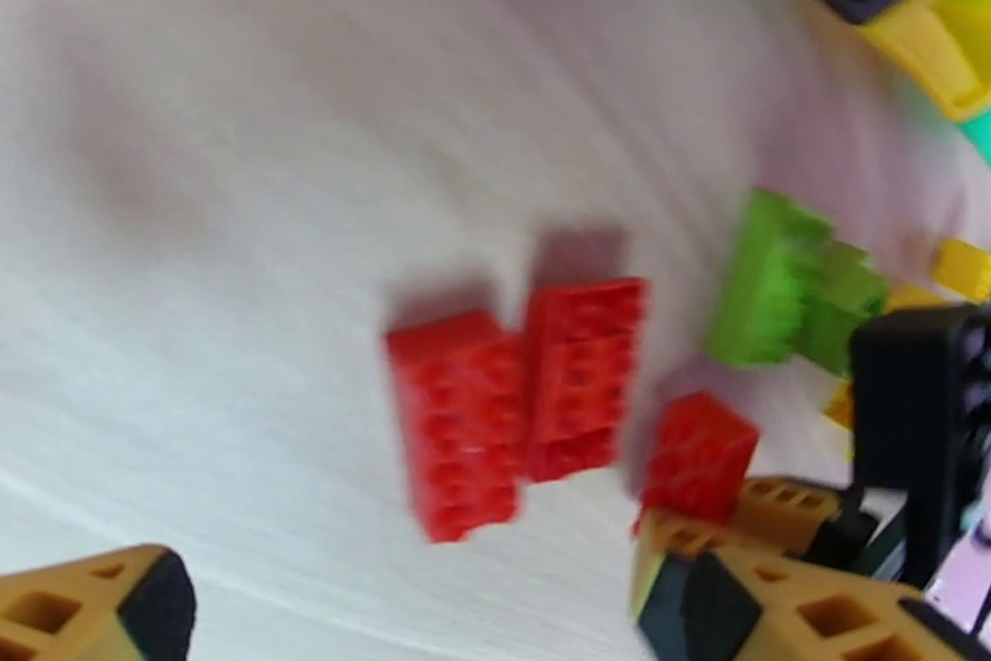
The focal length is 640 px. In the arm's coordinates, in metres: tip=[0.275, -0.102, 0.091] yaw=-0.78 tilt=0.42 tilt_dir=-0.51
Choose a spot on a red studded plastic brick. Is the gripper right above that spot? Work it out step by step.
Red studded plastic brick: at (456, 368)
Going straight down, the gripper lands at: (309, 355)
Offset right in the picture ~ 0.033 m
Offset up in the picture ~ -0.001 m
Picture right, in the arm's axes = (cos(yaw), sin(yaw)) = (cos(-0.78), sin(-0.78)) = (0.711, -0.703)
Picture up, in the arm's axes = (-sin(yaw), cos(yaw)) = (0.703, 0.711)
Move = offset right * picture right + offset up * picture up = 0.033 * (0.711, -0.703) + (-0.001) * (0.703, 0.711) = (0.023, -0.024) m
Goal = tip + move = (0.275, -0.102) + (0.023, -0.024) = (0.298, -0.126) m
Distance to move = sqrt(0.023**2 + (-0.024)**2) = 0.033 m
Lined up (within 0.02 m)? 0.033 >= 0.02, so no
